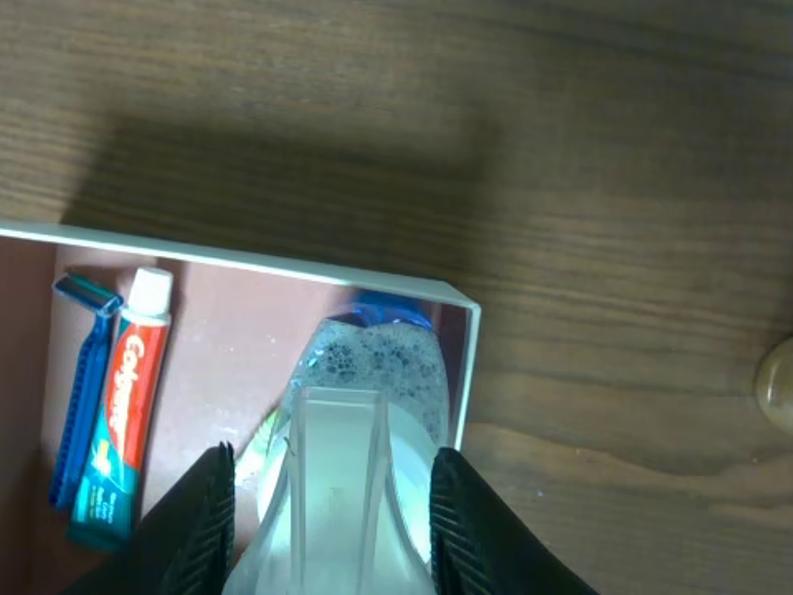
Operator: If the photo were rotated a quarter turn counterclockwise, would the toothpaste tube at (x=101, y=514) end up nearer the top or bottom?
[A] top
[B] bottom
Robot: B
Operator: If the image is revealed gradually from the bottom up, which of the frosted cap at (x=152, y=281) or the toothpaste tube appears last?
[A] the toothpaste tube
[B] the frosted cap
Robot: B
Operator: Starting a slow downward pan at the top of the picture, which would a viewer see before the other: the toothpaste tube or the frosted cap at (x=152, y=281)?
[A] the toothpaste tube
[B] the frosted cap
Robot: B
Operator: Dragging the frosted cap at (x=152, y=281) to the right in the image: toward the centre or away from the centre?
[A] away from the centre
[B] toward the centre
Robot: B
